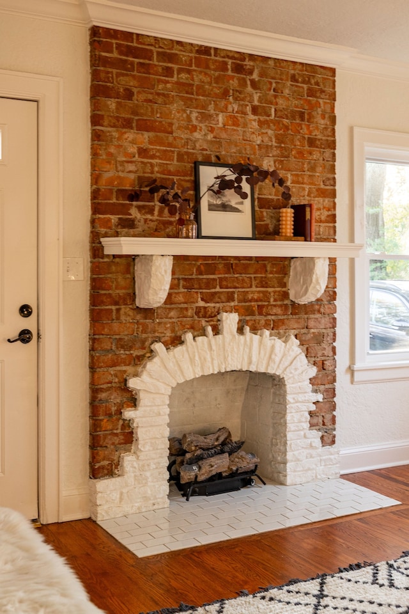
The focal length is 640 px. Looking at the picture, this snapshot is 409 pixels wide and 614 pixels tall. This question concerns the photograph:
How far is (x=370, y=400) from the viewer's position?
13.4ft

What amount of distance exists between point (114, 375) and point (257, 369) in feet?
2.71

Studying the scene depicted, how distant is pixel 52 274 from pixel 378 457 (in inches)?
93.6

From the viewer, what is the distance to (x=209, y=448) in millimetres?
3586

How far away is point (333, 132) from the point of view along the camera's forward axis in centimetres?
377

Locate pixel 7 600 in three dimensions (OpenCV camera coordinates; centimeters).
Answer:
(-37, 56, 121)

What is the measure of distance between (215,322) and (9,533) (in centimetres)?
205

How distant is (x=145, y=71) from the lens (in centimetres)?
321

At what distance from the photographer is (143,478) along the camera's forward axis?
3.24m

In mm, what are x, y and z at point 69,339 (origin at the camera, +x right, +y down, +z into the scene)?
(-665, 163, 3170)

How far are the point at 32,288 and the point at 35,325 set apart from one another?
180mm

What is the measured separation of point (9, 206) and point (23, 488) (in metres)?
1.36

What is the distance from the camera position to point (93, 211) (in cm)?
313

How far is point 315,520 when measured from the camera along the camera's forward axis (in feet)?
10.3

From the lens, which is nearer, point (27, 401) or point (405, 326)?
point (27, 401)

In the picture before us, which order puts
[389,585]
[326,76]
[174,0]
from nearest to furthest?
[389,585]
[174,0]
[326,76]

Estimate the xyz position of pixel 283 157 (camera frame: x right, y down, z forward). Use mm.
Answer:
(444, -843, 3609)

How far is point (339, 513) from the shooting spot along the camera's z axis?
3.22m

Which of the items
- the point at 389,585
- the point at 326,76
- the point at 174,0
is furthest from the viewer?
the point at 326,76

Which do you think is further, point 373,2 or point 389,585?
point 373,2

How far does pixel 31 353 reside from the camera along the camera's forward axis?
312 centimetres

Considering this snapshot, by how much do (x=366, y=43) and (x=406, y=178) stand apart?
1003mm

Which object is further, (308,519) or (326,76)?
(326,76)
